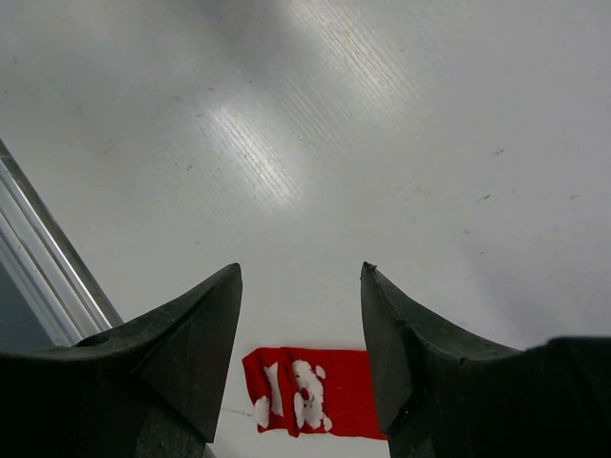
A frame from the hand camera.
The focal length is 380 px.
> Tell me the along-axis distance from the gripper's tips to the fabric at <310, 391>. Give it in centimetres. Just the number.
2.3
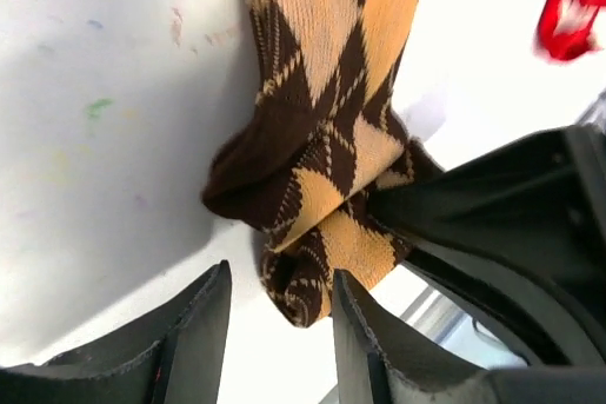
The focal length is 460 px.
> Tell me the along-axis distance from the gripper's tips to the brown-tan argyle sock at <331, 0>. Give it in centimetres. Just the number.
5.7
